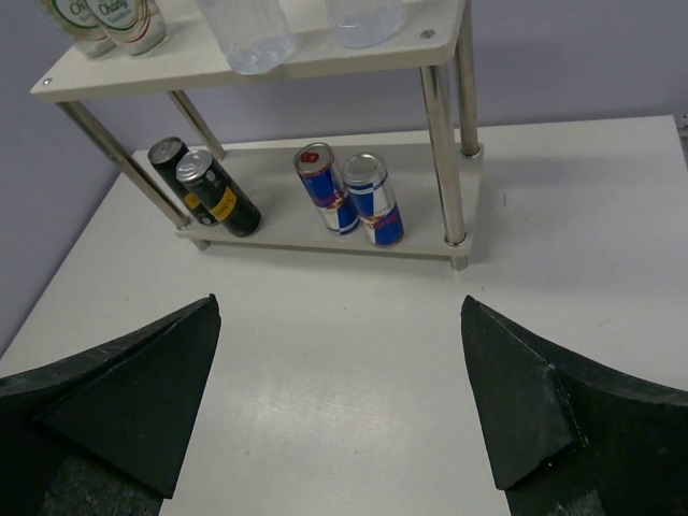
**Can you estimate how long the black-gold can seen at column 201, row 174 is? In cm, please. A rough figure will do.**
around 15 centimetres

**The black-gold can seen at column 201, row 174 — how wide is it in reality? In cm, please. A rough figure will do.**
around 5 centimetres

**Quick check: the blue-and-silver can seen at column 367, row 177 wider than 10 centimetres?**
no

**The shelf leg seen at column 183, row 102 is how far from the camera? In cm, please. A rough figure will do.**
around 70 centimetres

**Compare the blue-and-silver can seen at column 367, row 177 with the black-gold can seen at column 201, row 174: which one is closer to the camera?**
the blue-and-silver can

